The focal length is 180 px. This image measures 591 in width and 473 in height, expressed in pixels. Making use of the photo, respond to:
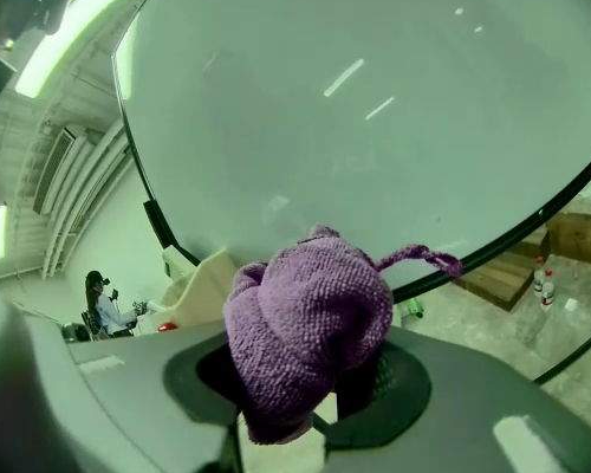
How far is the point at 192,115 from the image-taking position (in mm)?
220

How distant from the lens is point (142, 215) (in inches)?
68.26

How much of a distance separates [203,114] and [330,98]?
18.3 cm

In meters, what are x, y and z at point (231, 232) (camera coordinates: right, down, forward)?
(-0.097, -0.006, 0.261)

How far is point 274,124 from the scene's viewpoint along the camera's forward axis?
7.43 inches

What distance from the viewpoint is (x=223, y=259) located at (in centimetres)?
25.5

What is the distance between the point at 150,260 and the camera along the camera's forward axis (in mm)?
1849

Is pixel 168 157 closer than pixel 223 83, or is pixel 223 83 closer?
pixel 223 83

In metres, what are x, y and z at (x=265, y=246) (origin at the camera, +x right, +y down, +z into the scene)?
(-0.043, 0.014, 0.250)

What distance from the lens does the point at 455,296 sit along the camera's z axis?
89.3 centimetres

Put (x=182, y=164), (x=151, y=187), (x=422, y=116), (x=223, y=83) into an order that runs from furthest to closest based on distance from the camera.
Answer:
1. (x=151, y=187)
2. (x=182, y=164)
3. (x=223, y=83)
4. (x=422, y=116)

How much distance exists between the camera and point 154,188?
0.981 ft

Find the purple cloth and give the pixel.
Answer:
[304, 328]

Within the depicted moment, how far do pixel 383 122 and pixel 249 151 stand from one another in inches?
6.41

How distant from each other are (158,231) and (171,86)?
0.270 m

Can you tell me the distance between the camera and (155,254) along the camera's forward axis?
1.833m

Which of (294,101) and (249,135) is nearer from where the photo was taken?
(294,101)

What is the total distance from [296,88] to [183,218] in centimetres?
27.3
